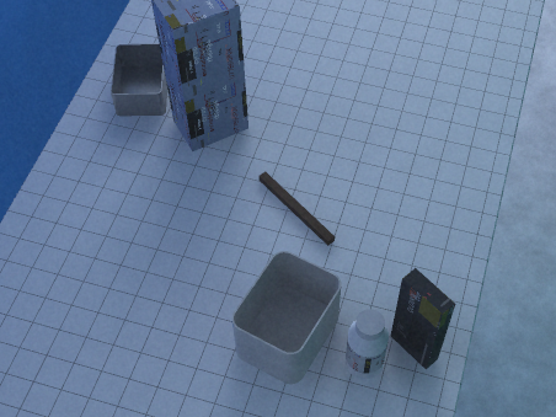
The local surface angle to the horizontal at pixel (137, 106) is 90 degrees.
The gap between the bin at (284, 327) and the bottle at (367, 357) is 2.8 cm.
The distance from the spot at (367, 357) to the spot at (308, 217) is 22.5 cm.
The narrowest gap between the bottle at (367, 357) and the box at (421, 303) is 2.2 cm.
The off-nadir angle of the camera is 35 degrees.
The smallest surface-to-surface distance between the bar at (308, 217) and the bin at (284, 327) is 7.2 cm.
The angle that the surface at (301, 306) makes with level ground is 0 degrees.
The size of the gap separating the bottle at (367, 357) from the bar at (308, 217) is 13.7 cm.
